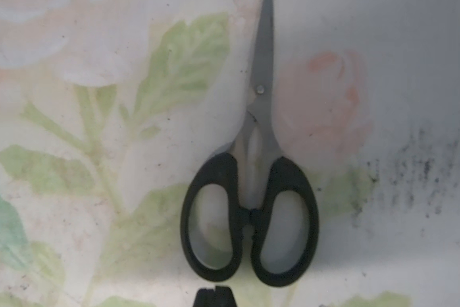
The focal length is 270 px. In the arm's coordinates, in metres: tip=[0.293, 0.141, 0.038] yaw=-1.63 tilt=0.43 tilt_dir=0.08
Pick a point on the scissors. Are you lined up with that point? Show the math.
Scissors: at (218, 172)
Going straight down, the gripper lands at: (210, 260)
Gap right in the picture ≈ 0.004 m
Gap up in the picture ≈ 0.037 m
Picture right, in the arm's axes = (cos(yaw), sin(yaw)) = (cos(-1.63), sin(-1.63)) = (-0.059, -0.998)
Picture up, in the arm's axes = (-sin(yaw), cos(yaw)) = (0.998, -0.059)
Move = gap right × picture right + gap up × picture up = 0.004 × (-0.059, -0.998) + 0.037 × (0.998, -0.059) = (0.037, -0.006) m
Goal = tip + move = (0.293, 0.141) + (0.037, -0.006) = (0.330, 0.135) m
Distance to move = √(0.037² + (-0.006)²) = 0.037 m
Lined up (within 0.02 m)? 0.037 ≥ 0.02, so no
